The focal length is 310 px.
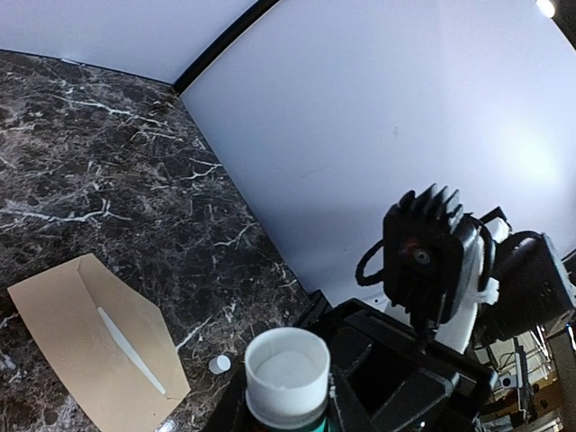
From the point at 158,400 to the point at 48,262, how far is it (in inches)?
8.22

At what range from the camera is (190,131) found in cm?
74.0

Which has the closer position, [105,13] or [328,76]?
[105,13]

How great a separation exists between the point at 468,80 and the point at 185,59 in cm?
75.3

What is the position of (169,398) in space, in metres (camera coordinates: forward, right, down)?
(0.312, -0.134, 0.218)

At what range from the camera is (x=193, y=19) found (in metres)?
0.651

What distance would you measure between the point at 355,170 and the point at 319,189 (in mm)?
103

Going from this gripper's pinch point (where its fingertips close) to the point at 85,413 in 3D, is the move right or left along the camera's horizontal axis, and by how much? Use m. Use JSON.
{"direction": "left", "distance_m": 0.203}

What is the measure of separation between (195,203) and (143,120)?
0.224 metres

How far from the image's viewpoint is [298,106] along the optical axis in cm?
75.3

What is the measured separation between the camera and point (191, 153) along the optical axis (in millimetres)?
689

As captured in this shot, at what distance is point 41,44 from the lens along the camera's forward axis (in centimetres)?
42.2

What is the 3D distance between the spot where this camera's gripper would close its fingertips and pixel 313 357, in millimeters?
30

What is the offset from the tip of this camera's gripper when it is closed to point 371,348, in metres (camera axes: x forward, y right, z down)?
(0.047, 0.043, 0.011)

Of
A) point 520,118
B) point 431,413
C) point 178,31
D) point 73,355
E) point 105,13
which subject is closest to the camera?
point 431,413

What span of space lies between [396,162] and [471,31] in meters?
0.390

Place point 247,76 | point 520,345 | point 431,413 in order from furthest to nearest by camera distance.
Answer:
point 247,76 > point 520,345 > point 431,413

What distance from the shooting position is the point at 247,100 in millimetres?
804

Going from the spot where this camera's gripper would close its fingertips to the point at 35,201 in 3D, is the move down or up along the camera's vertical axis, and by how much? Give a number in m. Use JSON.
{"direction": "up", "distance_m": 0.075}

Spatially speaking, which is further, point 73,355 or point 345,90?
point 345,90

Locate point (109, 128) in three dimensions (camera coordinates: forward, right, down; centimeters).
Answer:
(49.9, -31.9, -16.5)

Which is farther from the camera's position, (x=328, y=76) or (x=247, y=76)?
(x=247, y=76)

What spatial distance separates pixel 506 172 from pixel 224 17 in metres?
0.815

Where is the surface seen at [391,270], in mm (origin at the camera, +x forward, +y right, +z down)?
(125, 47, 23)

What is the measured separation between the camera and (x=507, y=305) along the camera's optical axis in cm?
15.0

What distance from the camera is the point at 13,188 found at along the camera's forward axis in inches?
11.36

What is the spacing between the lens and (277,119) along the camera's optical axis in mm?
780
